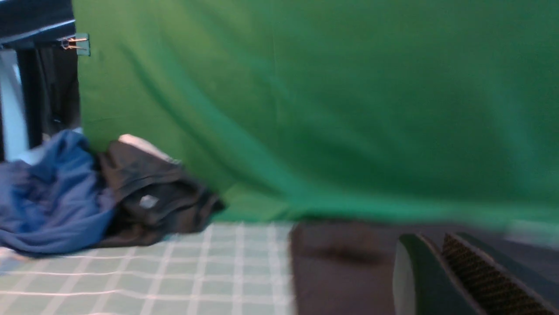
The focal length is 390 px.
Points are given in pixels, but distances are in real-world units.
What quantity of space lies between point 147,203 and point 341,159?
31.9cm

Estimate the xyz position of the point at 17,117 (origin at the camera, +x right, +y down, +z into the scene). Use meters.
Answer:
(-0.766, -0.129, 1.154)

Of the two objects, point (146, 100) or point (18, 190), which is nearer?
point (18, 190)

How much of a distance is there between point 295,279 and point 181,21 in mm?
418

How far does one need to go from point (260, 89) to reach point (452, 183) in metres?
0.37

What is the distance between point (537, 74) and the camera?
25.03 inches

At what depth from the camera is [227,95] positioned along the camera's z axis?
2.096ft

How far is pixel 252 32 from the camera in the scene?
61.2cm

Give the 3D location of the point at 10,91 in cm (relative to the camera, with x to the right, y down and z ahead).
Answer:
(-75.7, -19.8, 110.9)

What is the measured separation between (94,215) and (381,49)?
19.01 inches

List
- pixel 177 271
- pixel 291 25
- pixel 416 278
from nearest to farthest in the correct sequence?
pixel 416 278
pixel 177 271
pixel 291 25

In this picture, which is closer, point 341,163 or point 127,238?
point 127,238

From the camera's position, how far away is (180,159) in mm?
665

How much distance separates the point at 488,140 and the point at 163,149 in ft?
1.79

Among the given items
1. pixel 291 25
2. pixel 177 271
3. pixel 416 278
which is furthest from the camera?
pixel 291 25

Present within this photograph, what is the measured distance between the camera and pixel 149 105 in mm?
641

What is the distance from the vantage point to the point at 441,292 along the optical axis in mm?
88

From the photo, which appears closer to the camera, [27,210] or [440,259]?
[440,259]

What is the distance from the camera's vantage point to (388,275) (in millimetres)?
512

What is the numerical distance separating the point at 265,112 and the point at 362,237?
25.0 centimetres

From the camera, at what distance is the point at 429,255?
100mm

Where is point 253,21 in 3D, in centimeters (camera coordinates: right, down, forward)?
(-4.2, -21.6, 60.7)

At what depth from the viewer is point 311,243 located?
0.57 meters
